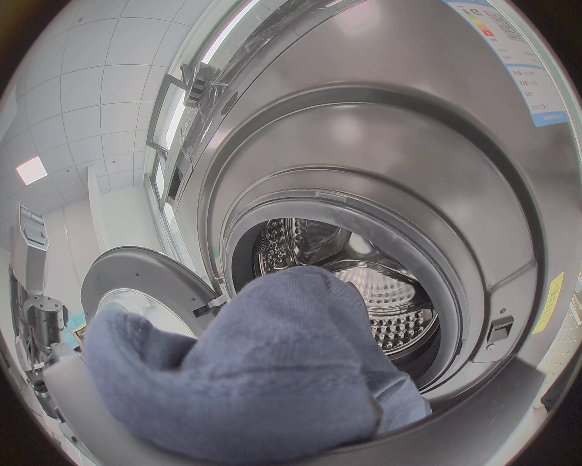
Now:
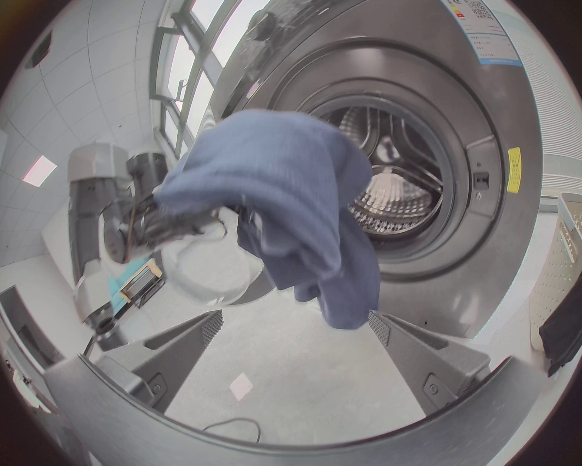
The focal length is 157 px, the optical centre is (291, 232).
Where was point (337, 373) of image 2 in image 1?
out of view
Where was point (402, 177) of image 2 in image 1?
[380, 270]
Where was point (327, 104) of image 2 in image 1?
[261, 209]
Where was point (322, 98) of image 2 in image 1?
[256, 197]
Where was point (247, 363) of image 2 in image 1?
out of view
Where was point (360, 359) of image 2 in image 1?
out of view
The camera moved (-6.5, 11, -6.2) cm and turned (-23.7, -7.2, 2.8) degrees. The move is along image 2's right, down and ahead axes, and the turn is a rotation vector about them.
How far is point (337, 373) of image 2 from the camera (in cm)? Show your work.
Same point in image 1: out of view, so can't triangulate
Depth by eye ~ 37.3 cm
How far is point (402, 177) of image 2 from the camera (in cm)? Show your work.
Same point in image 1: (380, 270)
Lens distortion: too large to triangulate
Depth by eye ~ 42.0 cm
